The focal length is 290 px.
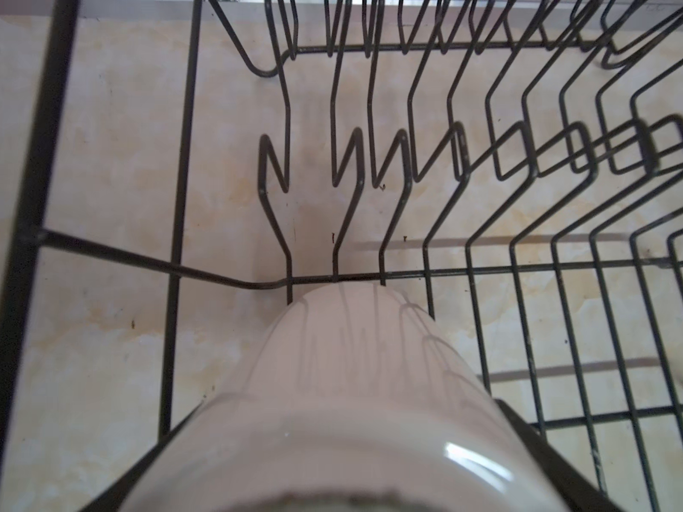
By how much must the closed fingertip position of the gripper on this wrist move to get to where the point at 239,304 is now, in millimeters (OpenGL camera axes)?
(-65, 22, -84)

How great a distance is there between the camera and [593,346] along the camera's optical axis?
168 mm

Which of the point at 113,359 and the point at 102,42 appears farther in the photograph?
the point at 102,42

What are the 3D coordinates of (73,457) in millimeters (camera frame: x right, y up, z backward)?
(-145, -102, -162)

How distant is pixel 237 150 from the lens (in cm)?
19.8

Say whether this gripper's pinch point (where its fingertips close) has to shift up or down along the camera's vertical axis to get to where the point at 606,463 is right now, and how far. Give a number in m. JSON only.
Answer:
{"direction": "down", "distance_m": 0.060}

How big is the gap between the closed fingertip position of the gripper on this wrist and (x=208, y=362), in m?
0.112

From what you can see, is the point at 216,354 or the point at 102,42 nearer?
the point at 216,354

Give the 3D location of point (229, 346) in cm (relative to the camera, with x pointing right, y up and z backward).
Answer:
(-6.6, -5.0, -17.4)

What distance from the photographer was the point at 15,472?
0.161 meters

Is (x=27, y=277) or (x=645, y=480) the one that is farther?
(x=645, y=480)

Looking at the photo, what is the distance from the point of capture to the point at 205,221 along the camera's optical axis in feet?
0.620

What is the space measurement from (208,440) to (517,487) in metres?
0.064

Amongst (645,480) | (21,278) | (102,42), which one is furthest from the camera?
(102,42)

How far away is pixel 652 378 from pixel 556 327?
6.2cm

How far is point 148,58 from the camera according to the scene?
21.4 cm

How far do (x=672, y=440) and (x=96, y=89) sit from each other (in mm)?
424

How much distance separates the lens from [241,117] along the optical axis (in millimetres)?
203

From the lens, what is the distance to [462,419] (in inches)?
2.54

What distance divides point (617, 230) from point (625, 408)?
0.330 feet

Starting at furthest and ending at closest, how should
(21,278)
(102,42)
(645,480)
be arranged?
(102,42)
(645,480)
(21,278)

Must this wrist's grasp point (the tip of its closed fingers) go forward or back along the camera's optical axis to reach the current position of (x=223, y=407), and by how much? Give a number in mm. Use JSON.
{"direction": "back", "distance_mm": 25}

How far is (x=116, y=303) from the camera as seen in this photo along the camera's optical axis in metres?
0.179

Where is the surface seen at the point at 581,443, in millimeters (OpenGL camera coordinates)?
(136, -100, -160)

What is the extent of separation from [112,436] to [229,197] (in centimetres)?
14.2

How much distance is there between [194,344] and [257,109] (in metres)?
0.150

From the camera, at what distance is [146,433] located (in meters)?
0.165
